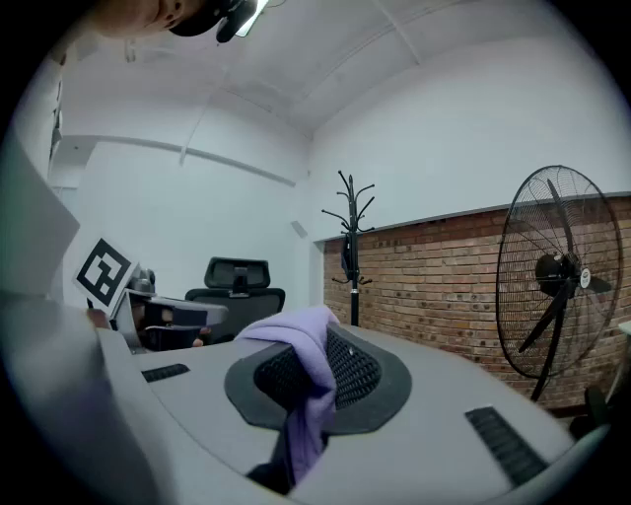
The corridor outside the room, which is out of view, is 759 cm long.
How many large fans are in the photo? Just one
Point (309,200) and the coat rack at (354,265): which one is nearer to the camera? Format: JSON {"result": "coat rack at (354,265)"}
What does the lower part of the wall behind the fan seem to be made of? It seems to be made of bricks.
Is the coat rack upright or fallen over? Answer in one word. Upright
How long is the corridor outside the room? The corridor outside the room is 759 cm long.
